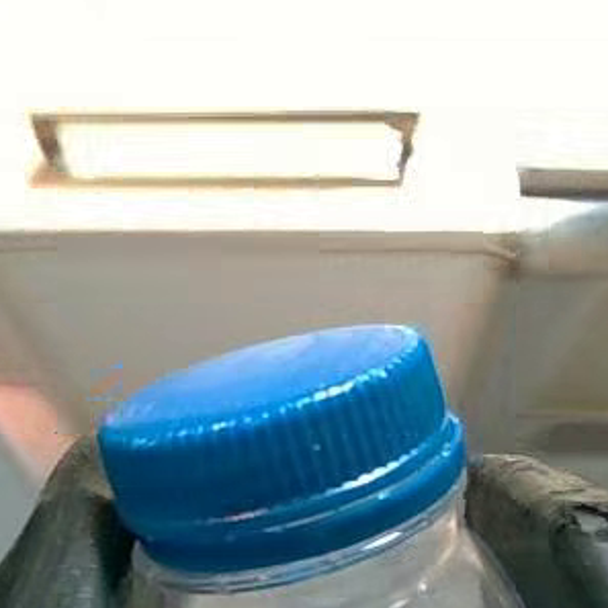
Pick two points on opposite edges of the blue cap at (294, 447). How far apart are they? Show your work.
True size ≈ 3.1 cm
Edge pixels: (118, 507), (444, 398)
Apparent size = √((444 - 118)² + (507 - 398)²) = 344 px
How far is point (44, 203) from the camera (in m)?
0.420
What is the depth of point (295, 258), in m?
0.426
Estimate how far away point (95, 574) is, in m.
0.068
